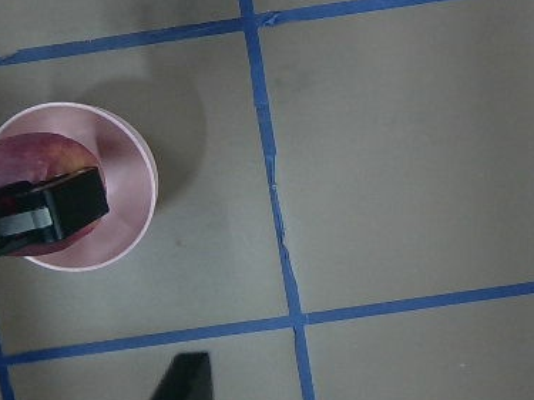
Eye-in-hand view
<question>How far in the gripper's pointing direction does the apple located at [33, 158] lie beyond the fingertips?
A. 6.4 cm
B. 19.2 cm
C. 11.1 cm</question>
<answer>B</answer>
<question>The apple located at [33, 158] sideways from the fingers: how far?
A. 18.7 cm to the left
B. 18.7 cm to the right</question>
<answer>A</answer>
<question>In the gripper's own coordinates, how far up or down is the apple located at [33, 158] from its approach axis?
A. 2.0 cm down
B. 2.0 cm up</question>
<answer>B</answer>
